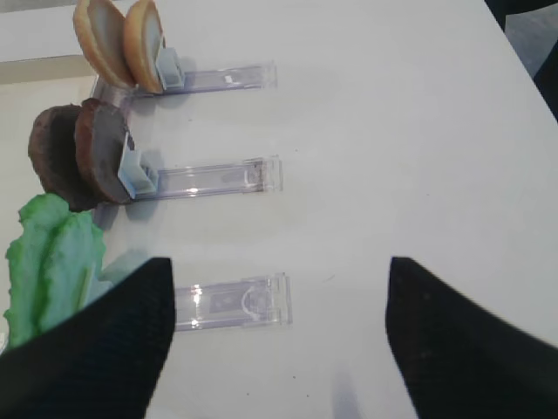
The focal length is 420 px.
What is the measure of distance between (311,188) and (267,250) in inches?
3.01

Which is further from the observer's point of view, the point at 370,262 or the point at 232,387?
the point at 370,262

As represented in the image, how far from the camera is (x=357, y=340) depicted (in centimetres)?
31.3

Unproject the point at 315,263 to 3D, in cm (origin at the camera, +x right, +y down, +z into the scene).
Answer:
(2.8, 5.5, 35.2)

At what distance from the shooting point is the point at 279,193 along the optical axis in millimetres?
397

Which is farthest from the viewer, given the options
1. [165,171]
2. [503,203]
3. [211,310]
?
[165,171]

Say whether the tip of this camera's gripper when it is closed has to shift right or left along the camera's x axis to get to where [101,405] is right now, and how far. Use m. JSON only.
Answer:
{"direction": "left", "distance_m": 0.032}

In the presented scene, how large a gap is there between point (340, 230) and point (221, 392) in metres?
0.158

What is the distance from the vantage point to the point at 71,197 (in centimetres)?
35.0

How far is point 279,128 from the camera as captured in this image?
445 mm

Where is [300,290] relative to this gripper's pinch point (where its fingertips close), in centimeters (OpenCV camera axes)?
(1.5, 5.0, 21.7)

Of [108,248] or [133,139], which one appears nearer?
[108,248]

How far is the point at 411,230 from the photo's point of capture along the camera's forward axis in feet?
1.191

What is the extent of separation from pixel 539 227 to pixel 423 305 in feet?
1.038

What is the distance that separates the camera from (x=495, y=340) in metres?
0.076

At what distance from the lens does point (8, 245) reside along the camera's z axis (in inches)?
15.24

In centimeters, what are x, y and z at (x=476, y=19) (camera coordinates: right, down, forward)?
(23.9, -21.7, 52.7)

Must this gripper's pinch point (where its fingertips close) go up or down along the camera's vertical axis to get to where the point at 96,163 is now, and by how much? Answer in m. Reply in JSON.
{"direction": "up", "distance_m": 0.051}

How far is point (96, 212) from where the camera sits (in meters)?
0.395

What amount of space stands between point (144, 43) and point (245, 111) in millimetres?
120

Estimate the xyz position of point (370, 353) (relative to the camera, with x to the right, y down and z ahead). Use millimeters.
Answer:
(64, 113, 308)

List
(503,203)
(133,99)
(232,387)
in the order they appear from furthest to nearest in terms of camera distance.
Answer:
(133,99) > (503,203) > (232,387)

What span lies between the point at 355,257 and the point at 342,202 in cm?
5.5

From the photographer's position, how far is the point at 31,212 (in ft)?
0.830

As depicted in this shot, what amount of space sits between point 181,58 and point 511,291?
0.436 m

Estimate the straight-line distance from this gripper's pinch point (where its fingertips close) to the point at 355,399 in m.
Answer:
0.209

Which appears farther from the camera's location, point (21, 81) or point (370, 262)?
point (21, 81)
